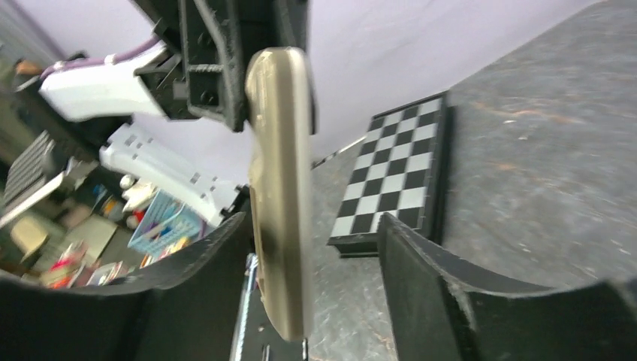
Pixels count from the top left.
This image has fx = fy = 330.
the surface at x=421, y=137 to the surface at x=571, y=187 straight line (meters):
0.216
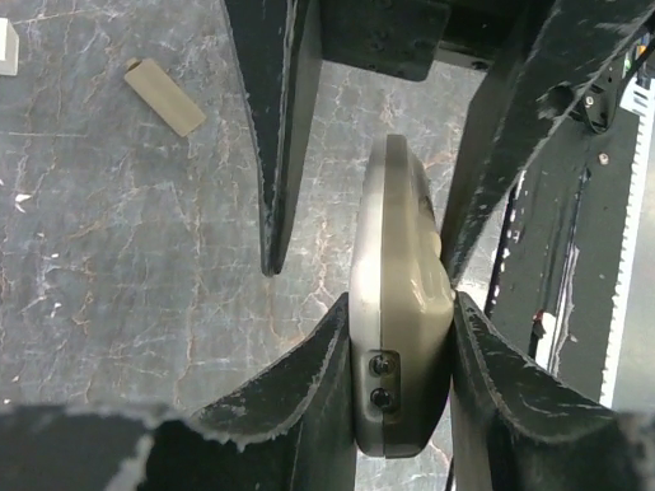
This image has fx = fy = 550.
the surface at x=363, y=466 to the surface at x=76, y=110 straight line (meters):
0.312
